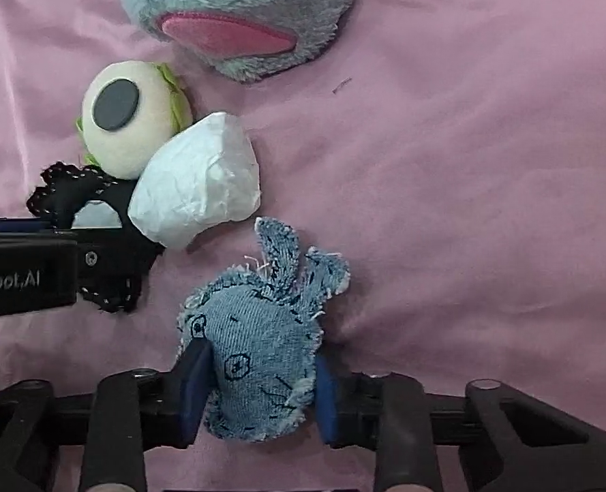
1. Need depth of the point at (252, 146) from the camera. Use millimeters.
Around 189 millimeters.
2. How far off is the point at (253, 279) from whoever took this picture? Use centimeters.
I'd say 14.3 centimeters.
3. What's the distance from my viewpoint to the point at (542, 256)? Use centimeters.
It's 13.1 centimeters away.
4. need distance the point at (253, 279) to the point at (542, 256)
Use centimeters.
Around 8.2 centimeters.
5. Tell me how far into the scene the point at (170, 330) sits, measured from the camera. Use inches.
I'd estimate 7.2 inches.
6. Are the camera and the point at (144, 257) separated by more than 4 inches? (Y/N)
Y
